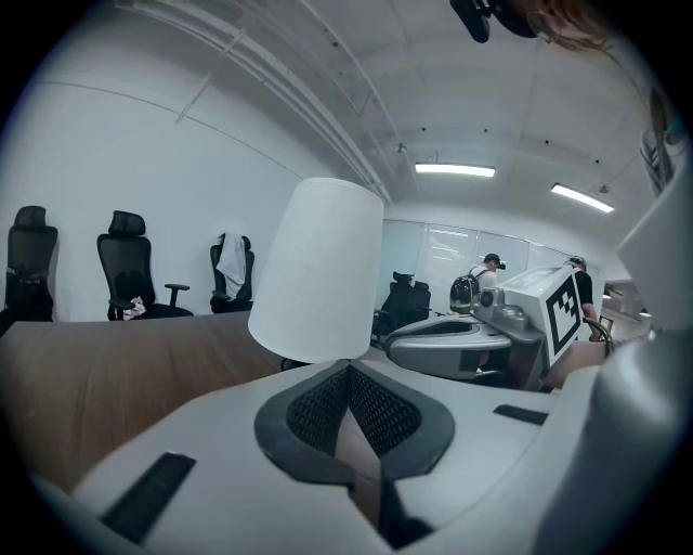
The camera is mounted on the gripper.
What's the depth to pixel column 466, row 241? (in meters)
Depth: 2.808 meters.
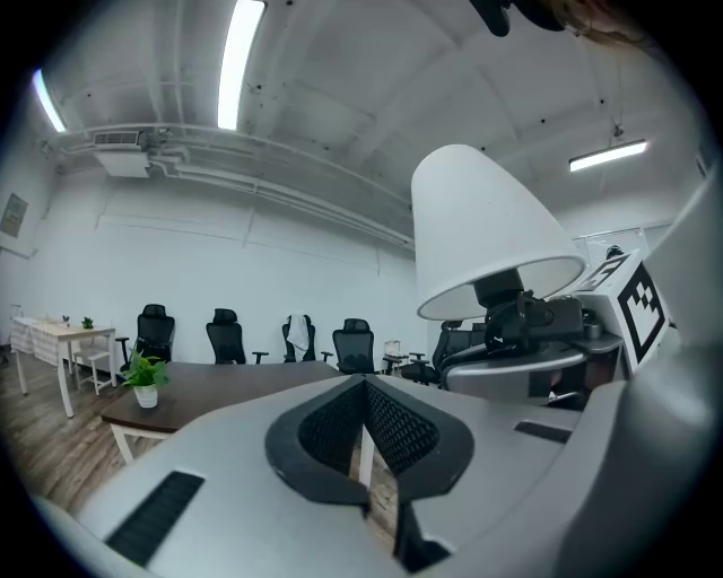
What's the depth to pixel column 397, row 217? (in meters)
Depth: 3.538 meters.
